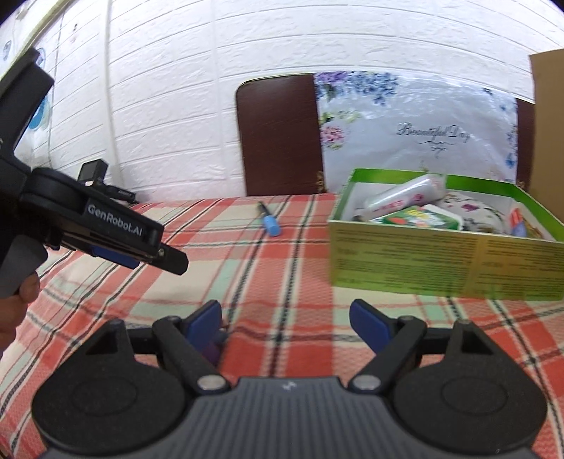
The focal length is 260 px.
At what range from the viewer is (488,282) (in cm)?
18.6

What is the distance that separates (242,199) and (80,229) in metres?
0.439

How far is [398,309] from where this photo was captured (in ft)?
0.668

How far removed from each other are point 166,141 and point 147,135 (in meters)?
0.062

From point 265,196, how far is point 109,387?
0.507 metres

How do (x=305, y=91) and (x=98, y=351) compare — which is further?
(x=305, y=91)

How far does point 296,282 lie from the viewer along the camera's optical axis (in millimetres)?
253

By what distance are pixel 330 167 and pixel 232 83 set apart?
10.87 inches

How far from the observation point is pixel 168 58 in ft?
1.472

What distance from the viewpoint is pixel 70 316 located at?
0.696 feet

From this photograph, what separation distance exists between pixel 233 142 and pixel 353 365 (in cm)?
50.2

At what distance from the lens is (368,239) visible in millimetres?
211

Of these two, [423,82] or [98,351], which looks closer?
[98,351]

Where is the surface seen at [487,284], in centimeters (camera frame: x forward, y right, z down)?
(18.7, 18.1, 3.7)

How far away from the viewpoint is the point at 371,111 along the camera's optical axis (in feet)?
1.447

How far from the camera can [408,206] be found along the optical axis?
0.972 ft

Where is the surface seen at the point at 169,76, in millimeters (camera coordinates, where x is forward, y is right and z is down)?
(468, -275, -385)

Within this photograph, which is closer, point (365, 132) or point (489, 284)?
point (489, 284)

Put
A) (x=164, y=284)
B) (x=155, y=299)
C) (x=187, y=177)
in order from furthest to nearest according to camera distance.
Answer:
(x=187, y=177)
(x=164, y=284)
(x=155, y=299)

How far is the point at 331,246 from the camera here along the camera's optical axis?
0.744 ft

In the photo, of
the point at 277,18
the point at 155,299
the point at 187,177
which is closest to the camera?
the point at 155,299

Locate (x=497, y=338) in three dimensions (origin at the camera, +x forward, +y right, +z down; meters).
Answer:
(0.150, 0.166, 0.075)

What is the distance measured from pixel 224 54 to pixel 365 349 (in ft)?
1.901
